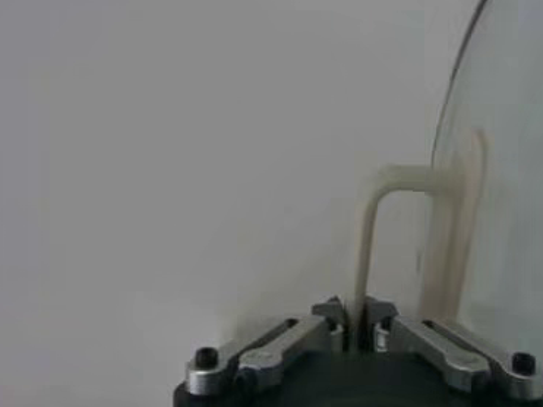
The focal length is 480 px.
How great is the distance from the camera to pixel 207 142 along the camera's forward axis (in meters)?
0.460

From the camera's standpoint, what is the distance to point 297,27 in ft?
1.349

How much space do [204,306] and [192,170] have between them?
153 millimetres

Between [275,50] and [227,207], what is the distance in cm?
15.8

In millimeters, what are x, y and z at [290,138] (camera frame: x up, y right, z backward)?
(61, 19, -450)

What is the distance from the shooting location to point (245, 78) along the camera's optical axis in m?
0.433

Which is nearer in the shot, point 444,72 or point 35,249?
point 444,72

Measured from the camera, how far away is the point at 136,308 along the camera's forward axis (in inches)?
21.27

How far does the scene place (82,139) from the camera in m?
0.472

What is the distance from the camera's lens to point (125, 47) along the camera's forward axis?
0.434 m

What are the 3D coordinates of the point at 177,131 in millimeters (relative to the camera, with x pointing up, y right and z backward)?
(67, -85, -459)

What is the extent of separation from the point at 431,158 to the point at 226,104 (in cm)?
19.8

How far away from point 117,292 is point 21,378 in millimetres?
171

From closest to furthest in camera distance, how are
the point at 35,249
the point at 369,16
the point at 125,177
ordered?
the point at 369,16
the point at 125,177
the point at 35,249

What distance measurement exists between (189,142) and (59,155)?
12.5 centimetres

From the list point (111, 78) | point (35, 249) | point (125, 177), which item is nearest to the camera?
point (111, 78)

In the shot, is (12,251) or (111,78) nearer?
(111,78)

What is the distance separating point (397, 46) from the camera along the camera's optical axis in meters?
0.407

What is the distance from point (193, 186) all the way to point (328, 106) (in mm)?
152

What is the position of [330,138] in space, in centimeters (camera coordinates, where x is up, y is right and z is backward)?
(6.1, 5.5, -44.5)

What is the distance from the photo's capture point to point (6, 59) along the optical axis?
450 millimetres

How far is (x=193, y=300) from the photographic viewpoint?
529 mm

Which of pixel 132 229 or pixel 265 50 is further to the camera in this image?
pixel 132 229
